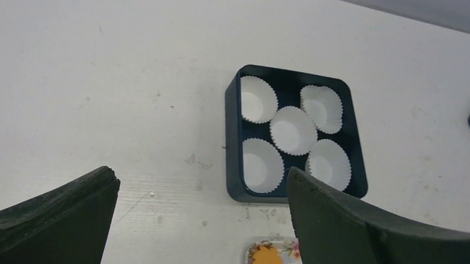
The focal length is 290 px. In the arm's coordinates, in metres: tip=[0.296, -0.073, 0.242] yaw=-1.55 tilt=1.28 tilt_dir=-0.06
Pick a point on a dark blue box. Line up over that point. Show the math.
Dark blue box: at (287, 81)
Going straight down, the gripper lands at: (157, 218)
Offset right in the image ≈ 0.180 m
Offset up in the image ≈ 0.211 m
Image right, in the arm's axes = (cos(yaw), sin(yaw)) = (cos(-1.55), sin(-1.55)) = (0.021, -1.000)
Image up, in the arm's axes = (-sin(yaw), cos(yaw)) = (1.000, 0.021)
Move = offset right * image right + offset up * image up = 0.180 * (0.021, -1.000) + 0.211 * (1.000, 0.021) = (0.215, -0.176) m
New position = tip + move = (0.296, -0.073) + (0.215, -0.176) = (0.511, -0.249) m
Length of the move = sqrt(0.215^2 + (-0.176)^2) = 0.278 m
Lined up to begin with (within 0.02 m)? 0.278 >= 0.02, so no
